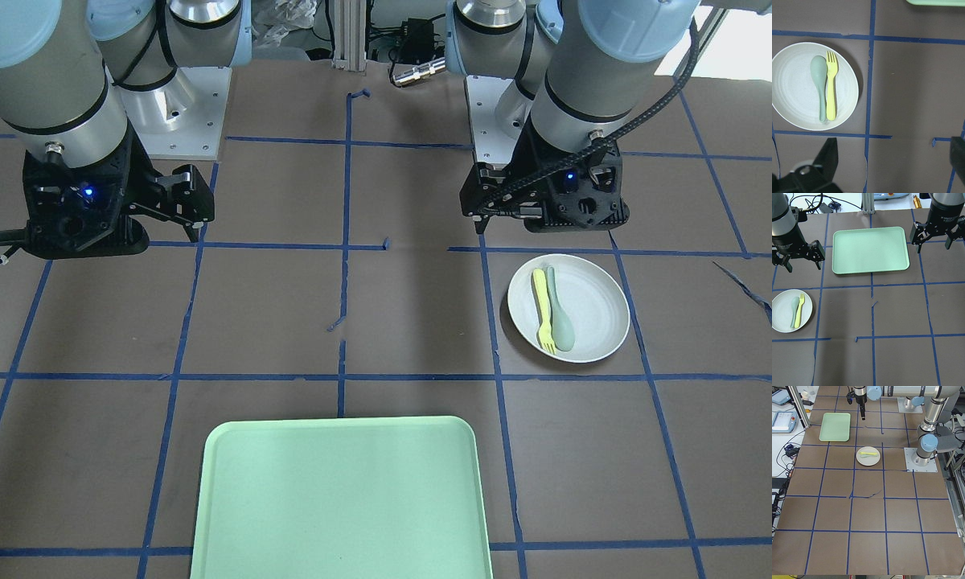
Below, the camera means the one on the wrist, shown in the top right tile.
What's the distance between the gripper's fingertips and the plate at (792,97)?
1) 15.8cm
2) 34.6cm
3) 76.2cm
4) 7.2cm
2)
